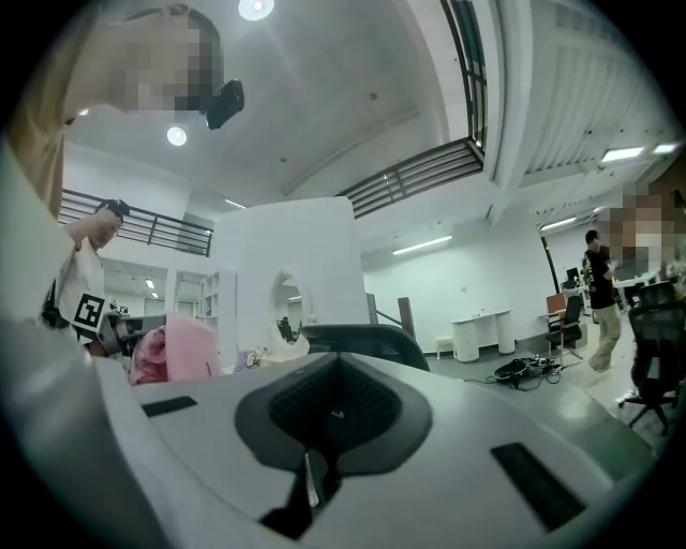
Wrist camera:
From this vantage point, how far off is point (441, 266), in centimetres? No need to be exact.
321

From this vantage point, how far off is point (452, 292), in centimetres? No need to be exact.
300

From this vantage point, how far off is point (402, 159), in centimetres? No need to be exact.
497

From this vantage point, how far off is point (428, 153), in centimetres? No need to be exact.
243

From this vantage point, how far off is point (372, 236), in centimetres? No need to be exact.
313

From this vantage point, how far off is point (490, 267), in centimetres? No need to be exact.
264

